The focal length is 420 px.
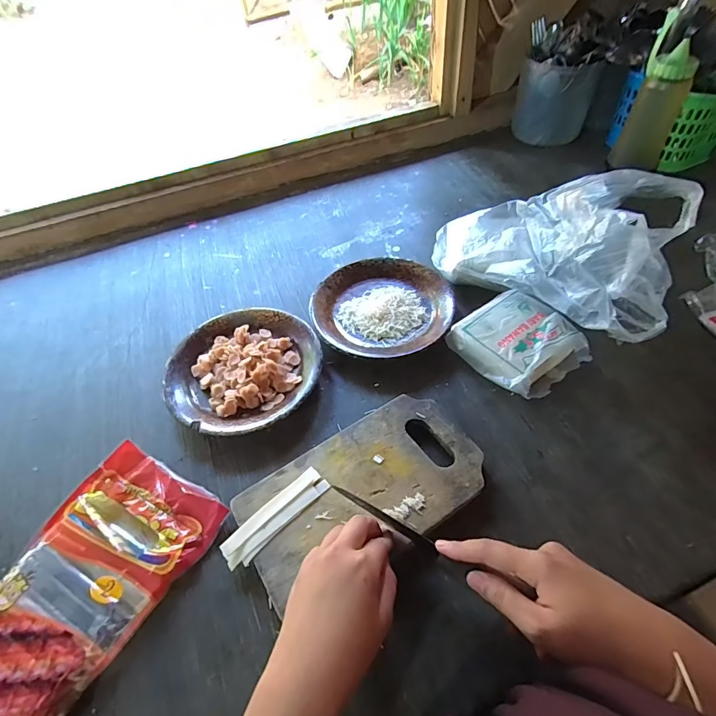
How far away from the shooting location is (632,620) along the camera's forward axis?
0.268 meters

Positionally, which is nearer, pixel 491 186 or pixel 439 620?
pixel 439 620

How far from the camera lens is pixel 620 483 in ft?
1.372

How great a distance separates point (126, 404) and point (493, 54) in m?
0.914

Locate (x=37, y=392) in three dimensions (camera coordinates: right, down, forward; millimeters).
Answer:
(-404, 43, 529)

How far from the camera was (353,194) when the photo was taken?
0.769 metres

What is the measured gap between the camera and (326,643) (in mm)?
270

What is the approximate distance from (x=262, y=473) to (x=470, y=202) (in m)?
0.574

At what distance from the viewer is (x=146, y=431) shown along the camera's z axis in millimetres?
485

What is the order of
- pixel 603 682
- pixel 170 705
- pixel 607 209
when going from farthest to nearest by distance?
pixel 607 209
pixel 170 705
pixel 603 682

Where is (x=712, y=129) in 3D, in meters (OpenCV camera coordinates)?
(0.600, -0.387, 0.711)

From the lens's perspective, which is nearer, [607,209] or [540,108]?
[607,209]

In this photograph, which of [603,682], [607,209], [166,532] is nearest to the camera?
[603,682]

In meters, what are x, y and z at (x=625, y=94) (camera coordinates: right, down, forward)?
(0.481, -0.475, 0.755)

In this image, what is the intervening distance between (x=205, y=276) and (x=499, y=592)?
22.49 inches

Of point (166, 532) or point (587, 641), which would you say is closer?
point (587, 641)

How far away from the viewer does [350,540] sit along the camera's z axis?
31.9 cm

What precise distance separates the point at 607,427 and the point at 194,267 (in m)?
0.612

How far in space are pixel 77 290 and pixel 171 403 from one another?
0.319m

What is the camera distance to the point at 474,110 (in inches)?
34.00

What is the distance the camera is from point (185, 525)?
1.331 feet

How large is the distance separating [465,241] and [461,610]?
452mm

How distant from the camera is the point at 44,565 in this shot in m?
0.373
